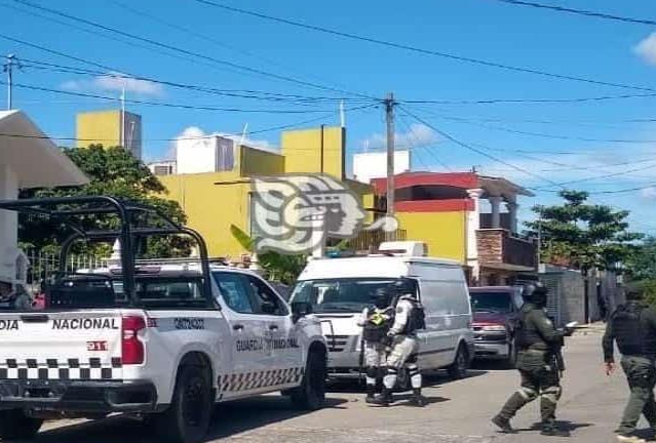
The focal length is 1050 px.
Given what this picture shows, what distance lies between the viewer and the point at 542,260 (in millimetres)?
55049

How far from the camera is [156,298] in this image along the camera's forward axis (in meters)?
11.7

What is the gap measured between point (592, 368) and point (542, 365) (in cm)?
1155

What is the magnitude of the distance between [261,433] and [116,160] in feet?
66.7

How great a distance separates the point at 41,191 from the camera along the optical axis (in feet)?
95.9

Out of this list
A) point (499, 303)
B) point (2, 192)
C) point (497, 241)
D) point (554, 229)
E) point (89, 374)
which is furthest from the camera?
point (554, 229)

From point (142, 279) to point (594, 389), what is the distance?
28.9 feet

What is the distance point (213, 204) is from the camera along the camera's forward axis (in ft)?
111

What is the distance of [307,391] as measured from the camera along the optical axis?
45.1 feet

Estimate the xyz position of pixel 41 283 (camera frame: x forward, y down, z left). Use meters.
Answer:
(13.35, 0.79, 3.65)

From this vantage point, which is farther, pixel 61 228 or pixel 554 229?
pixel 554 229

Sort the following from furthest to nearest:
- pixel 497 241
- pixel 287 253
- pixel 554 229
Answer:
pixel 554 229 > pixel 497 241 > pixel 287 253

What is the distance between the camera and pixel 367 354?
574 inches

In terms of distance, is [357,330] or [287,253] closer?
[357,330]

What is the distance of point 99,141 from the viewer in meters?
36.6

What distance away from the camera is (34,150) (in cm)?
1937

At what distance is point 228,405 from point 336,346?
6.89 ft

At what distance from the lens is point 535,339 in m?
11.5

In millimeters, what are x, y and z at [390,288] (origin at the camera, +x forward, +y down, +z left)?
(15358, 985, -917)

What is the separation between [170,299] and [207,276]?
556mm

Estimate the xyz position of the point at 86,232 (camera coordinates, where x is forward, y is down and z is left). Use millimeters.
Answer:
(12174, 125, 2806)

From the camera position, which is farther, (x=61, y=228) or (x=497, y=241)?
(x=497, y=241)

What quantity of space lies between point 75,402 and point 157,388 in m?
0.78
